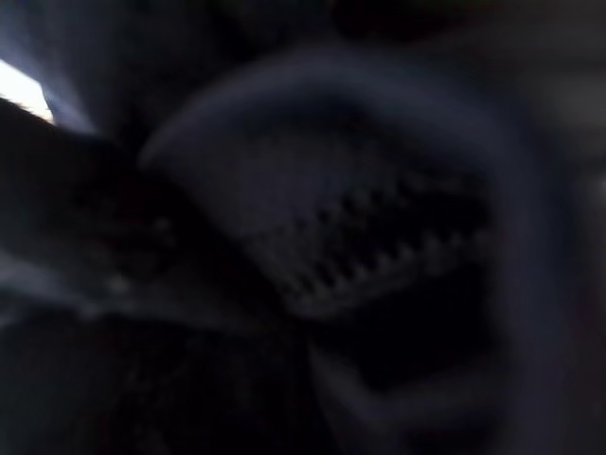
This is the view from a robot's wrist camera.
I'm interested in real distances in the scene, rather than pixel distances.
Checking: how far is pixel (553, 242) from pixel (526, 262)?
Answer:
Approx. 0.006 m.
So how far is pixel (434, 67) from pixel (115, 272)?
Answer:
Approx. 0.087 m.
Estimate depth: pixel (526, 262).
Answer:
Approx. 0.064 m.
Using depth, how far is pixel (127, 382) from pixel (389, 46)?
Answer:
Approx. 0.103 m.
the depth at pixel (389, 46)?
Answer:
Approx. 0.066 m.
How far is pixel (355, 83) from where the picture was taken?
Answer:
Approx. 0.064 m.
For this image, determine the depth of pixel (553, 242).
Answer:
Approx. 0.061 m.
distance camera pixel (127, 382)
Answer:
Approx. 0.077 m.
